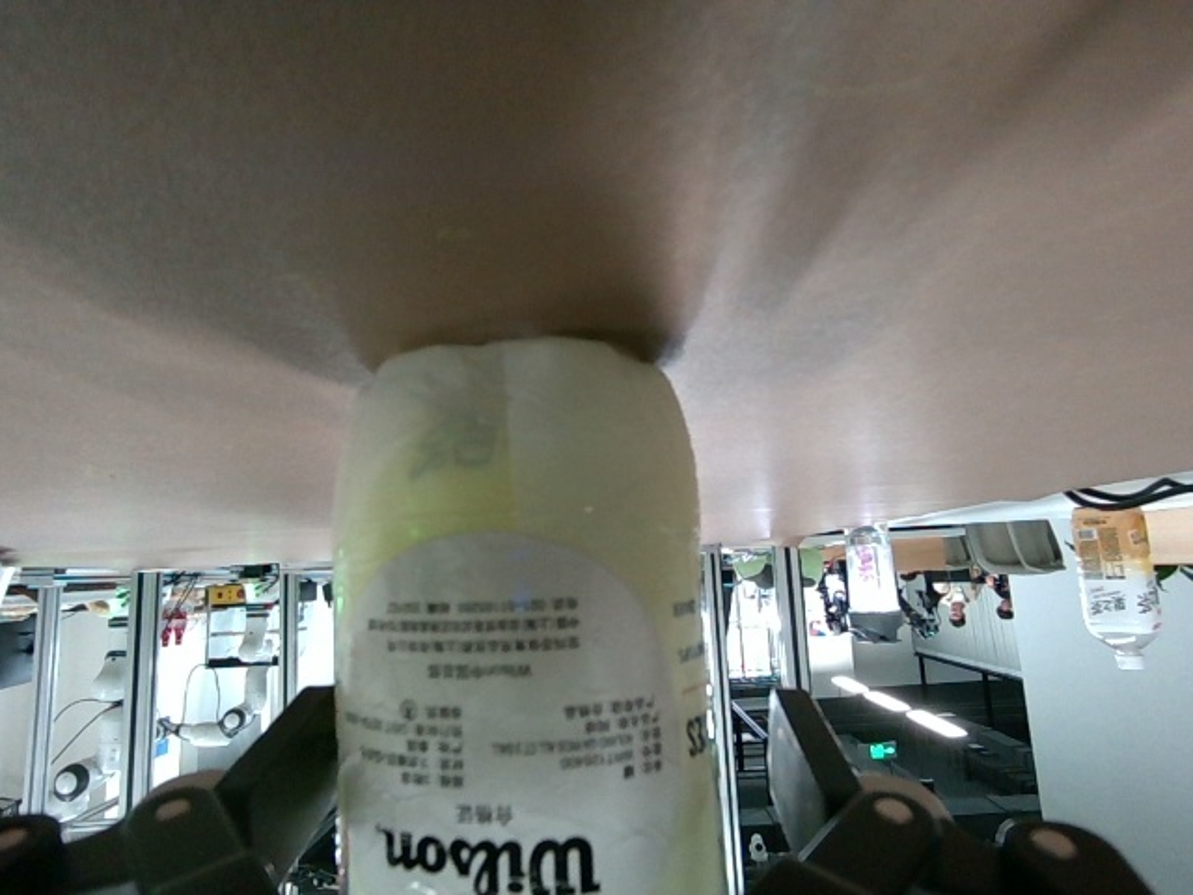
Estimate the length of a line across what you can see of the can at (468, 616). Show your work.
Real size: about 6.4 cm
Opposite edges: (336, 618), (700, 615)
Size in pixels = sqrt((700 - 336)^2 + (618 - 615)^2) = 364 px
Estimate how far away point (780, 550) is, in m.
1.34
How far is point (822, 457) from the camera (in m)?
0.32
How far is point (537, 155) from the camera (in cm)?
7.8
